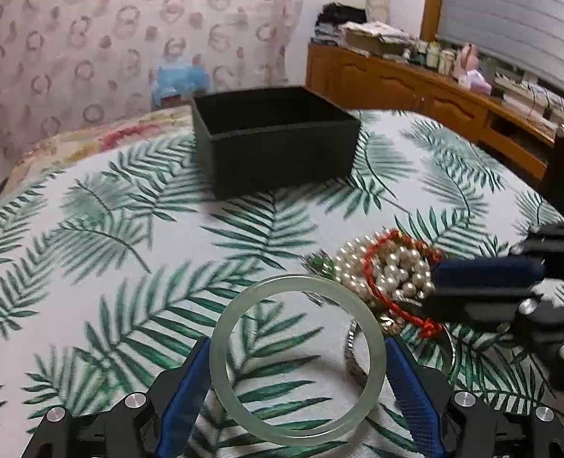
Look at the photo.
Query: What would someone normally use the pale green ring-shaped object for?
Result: It looks like a bangle, which is normally worn around the wrist as jewellery.
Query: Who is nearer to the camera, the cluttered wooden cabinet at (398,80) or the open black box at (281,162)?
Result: the open black box
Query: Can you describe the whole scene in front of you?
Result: A pale green ring is at my gripper, above a white cloth printed with green palm leaves. Behind it are a pile of beaded jewellery with a red cord and an open black box. Farther back there is a patterned curtain and a wooden cabinet with assorted items on top.
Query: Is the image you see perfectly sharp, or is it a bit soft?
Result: It is a bit soft and grainy, especially in the background.
